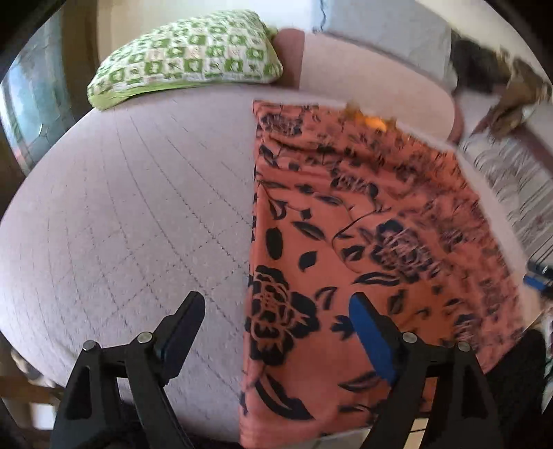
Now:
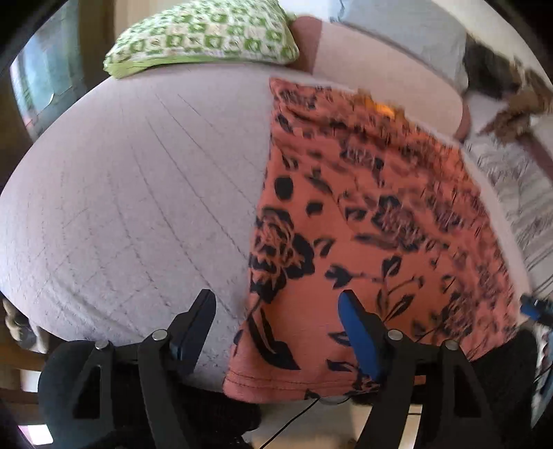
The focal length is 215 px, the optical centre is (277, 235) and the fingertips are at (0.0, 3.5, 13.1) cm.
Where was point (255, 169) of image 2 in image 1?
[240, 215]
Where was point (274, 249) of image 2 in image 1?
[273, 314]
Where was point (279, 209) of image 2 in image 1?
[271, 267]
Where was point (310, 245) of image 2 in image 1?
[311, 299]
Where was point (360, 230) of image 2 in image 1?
[361, 270]
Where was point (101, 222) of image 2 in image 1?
[87, 284]
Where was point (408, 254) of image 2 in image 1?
[412, 286]
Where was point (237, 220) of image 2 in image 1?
[222, 282]
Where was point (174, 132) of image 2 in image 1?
[151, 173]
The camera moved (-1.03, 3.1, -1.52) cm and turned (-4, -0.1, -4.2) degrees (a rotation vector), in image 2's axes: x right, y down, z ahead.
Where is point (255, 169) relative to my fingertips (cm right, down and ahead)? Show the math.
In image 1: (240, 215)
Lens distortion: too large to triangulate
Depth ≈ 19.7 cm
Right of the camera ≈ -2.1 cm
Down from the camera ≈ -6.4 cm
From the fingertips = (right, down, depth) - fingertips = (-2.1, -6.4, 19.7) - (0.0, 3.5, 13.1) = (-2.1, -9.9, 6.6) cm
Is that point where the fingertips would close? no
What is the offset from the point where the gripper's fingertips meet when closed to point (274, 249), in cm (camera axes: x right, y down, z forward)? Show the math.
In image 1: (273, 314)
Lens distortion: small
With the camera's turn undone = (273, 314) rotated by (4, 0.1, 4.2) degrees = (268, 297)
Parallax in y = 297 - 249 = 48 px
Pixels from centre = 297 - 235 = 62 px
Depth = (focal length × move down - pixels from centre × move ahead) / parallax = (215 × 3.1 - 62 × (-1.52)) / 48 = (666.5 - (-94.24)) / 48 = 760.74 / 48 = 15.8 cm
Right of the camera = (x - centre x) × depth / focal length = (274 - 277) × 15.8 / 215 = -0.2 cm
Down from the camera = (y - centre y) × depth / focal length = (249 - 235) × 15.8 / 215 = 1.0 cm
From the fingertips = (right, down, depth) - fingertips = (-0.2, 1.0, 15.8) - (0.0, 3.5, 13.1) = (-0.2, -2.5, 2.7) cm
Is that point where the fingertips would close? no
